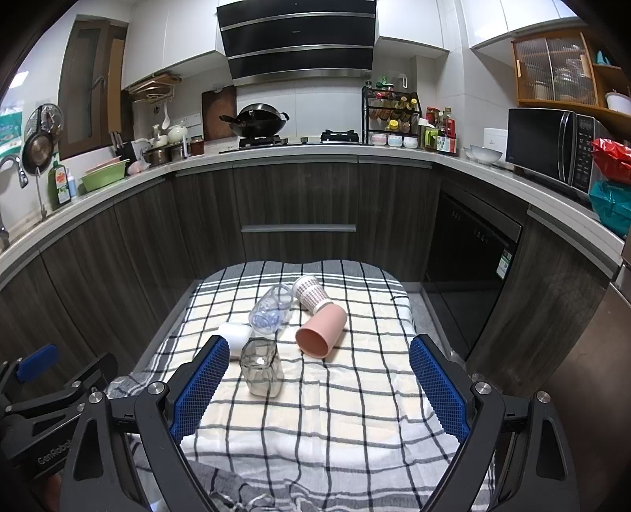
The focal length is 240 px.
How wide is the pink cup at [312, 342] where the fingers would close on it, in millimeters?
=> The real width of the pink cup at [312, 342] is roughly 66 mm.
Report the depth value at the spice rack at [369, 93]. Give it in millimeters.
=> The distance between the lens and the spice rack at [369, 93] is 1139 mm.
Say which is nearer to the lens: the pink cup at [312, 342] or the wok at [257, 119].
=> Weighing the pink cup at [312, 342] against the wok at [257, 119] for camera distance, the nearer is the pink cup.
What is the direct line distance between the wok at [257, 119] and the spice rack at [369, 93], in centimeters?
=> The real-world distance between the wok at [257, 119] and the spice rack at [369, 93] is approximately 67.9 cm.
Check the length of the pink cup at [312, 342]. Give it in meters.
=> At full length, the pink cup at [312, 342] measures close to 0.118 m.
